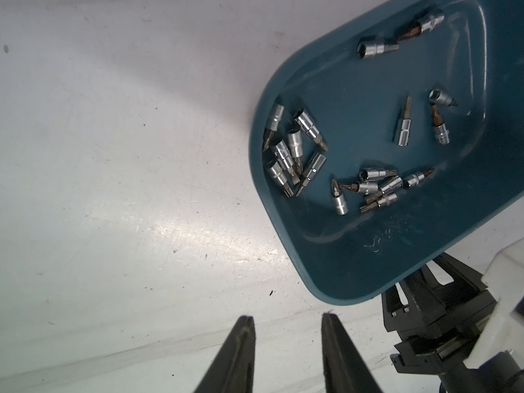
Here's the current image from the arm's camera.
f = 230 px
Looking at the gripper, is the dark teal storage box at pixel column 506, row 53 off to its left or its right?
right
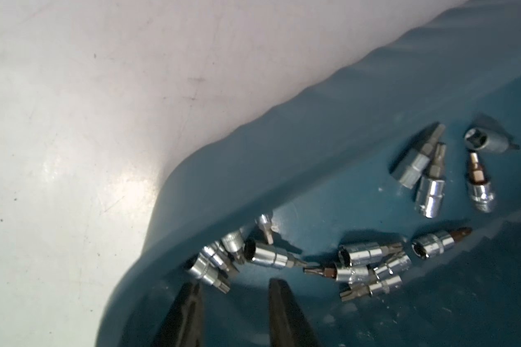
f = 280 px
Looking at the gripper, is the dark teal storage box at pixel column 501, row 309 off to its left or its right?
right
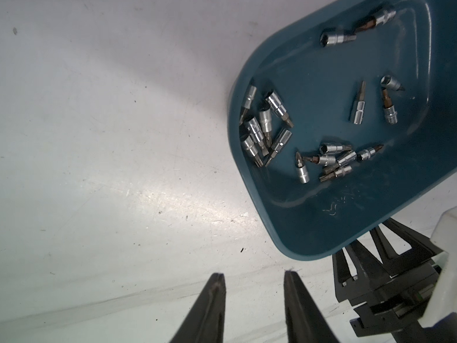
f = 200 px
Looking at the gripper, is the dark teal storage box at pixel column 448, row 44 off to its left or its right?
right
